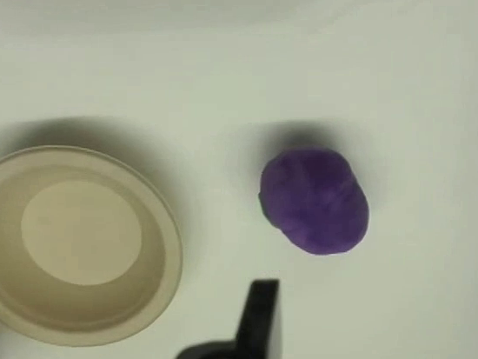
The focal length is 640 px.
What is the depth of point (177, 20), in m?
0.433
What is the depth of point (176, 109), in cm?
45.7
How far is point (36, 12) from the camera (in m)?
0.422
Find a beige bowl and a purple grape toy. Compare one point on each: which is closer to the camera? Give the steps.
Beige bowl: pixel (68, 246), depth ≈ 48.7 cm
Purple grape toy: pixel (311, 194), depth ≈ 42.7 cm
Depths: 42.7 < 48.7
Answer: purple grape toy
